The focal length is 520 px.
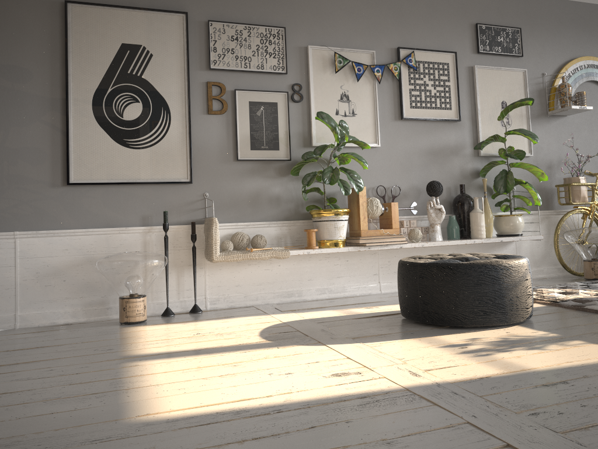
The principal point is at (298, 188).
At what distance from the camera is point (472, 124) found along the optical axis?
4519 mm

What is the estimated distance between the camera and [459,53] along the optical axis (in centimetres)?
453

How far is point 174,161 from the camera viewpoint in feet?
11.9

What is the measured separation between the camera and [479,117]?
14.8ft

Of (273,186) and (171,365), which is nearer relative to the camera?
(171,365)

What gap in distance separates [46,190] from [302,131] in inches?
72.4

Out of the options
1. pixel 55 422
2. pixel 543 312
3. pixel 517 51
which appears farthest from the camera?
pixel 517 51

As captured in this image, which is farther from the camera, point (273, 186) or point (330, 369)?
point (273, 186)

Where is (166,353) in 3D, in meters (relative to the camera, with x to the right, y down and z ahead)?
(-0.61, 0.76, 2.38)

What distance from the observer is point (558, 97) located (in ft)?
15.7

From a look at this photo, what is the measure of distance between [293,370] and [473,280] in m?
1.11

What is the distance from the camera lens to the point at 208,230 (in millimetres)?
3503

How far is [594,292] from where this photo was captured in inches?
138

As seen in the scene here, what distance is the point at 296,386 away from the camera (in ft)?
5.98

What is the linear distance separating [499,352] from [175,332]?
1679 mm

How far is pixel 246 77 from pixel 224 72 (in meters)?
0.17

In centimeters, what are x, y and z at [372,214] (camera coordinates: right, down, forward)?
(55, 19, 383)

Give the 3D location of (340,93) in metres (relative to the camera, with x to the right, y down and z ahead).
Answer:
(0.33, -0.76, 4.09)

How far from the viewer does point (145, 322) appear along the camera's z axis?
3.21 metres

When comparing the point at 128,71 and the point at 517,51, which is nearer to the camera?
the point at 128,71

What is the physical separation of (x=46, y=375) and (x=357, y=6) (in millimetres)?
3438

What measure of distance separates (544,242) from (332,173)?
7.70 feet

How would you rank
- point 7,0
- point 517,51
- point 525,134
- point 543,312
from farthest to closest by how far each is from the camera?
point 517,51 > point 525,134 > point 7,0 > point 543,312
